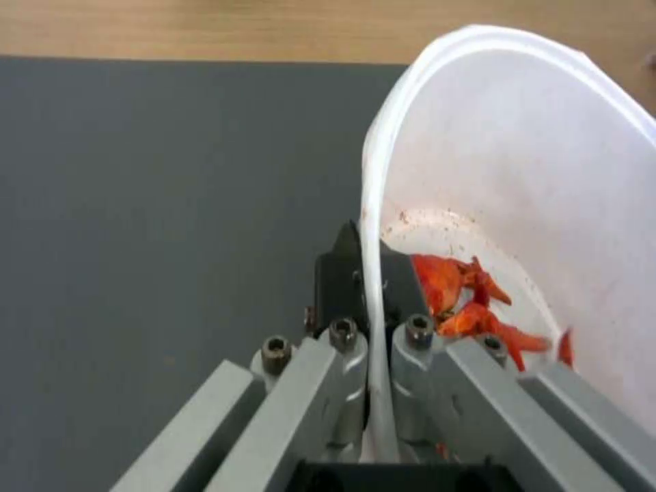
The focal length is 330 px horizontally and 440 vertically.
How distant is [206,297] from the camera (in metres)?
0.229

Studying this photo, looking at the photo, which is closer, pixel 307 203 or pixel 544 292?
pixel 544 292

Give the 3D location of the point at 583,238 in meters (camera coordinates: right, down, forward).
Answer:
(0.158, -0.004, 0.203)

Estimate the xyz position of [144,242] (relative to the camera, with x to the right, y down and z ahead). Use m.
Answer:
(-0.132, -0.002, 0.237)

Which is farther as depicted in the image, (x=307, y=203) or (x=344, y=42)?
(x=344, y=42)

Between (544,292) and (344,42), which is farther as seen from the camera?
(344,42)

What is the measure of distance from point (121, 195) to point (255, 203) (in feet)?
0.328

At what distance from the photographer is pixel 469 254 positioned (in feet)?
0.729

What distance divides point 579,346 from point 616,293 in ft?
0.106

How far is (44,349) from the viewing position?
19.8 cm

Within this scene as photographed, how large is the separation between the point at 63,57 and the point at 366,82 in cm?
29.6

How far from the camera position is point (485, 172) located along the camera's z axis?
0.698 feet

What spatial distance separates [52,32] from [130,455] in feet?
1.045

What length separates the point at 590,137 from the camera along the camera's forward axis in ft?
0.608

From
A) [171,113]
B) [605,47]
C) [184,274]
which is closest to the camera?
[184,274]

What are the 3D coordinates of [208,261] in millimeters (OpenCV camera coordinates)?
(-87, 8, 241)

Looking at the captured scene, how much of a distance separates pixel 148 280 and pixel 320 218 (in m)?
0.132

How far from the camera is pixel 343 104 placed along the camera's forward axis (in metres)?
0.347

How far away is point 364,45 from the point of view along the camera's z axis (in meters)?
0.410

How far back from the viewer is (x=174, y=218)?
0.251 m

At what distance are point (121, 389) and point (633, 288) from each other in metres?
0.303

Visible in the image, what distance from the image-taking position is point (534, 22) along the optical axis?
1.785ft

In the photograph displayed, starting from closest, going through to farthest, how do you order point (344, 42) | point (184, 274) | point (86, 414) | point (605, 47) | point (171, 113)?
point (86, 414)
point (184, 274)
point (171, 113)
point (344, 42)
point (605, 47)
